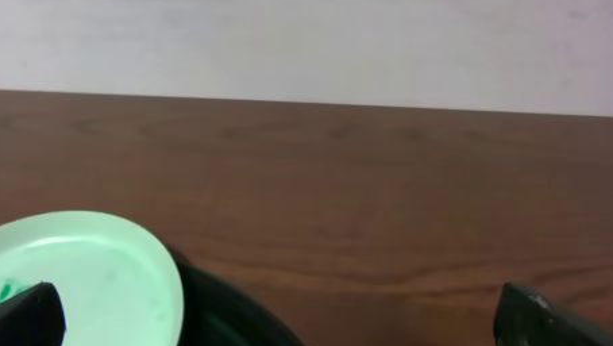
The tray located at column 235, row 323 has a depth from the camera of 29.2 cm.
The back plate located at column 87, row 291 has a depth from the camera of 29.1 cm.
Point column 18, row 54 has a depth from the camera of 59.5 cm.
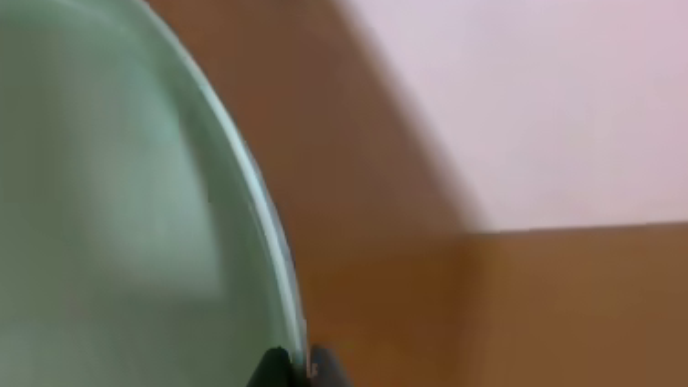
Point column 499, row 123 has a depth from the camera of 68.6 cm.
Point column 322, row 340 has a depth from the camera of 54.3 cm.
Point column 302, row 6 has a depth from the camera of 56.4 cm.
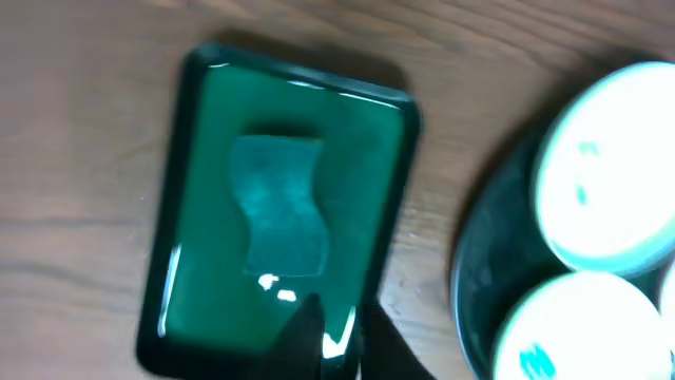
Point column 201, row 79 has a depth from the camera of 27.8 cm.
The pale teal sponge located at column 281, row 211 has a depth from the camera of 28.0 cm.
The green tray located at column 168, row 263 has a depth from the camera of 29.8 cm.
